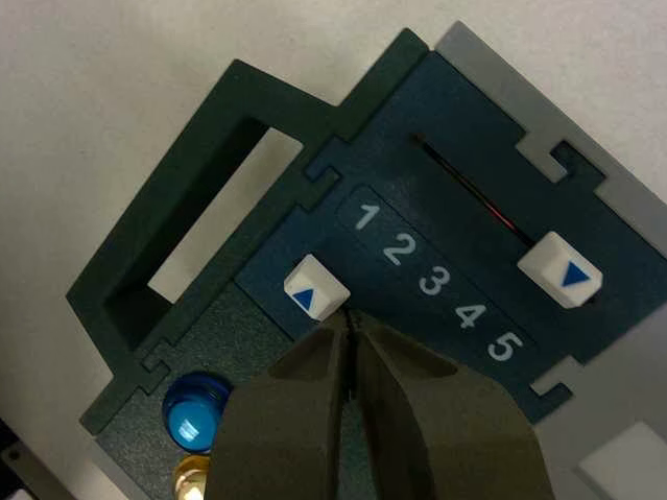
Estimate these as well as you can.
What distance separates pixel (49,42) from the camera?
Approx. 25.1 cm
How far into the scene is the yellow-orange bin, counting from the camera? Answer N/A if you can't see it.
N/A
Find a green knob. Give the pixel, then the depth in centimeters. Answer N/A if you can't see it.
N/A
Give the pixel coordinates of the bottom slider. Answer N/A if you can't see it.
(316,288)
please estimate depth for pixel (587,216)
Approx. 12.8 cm
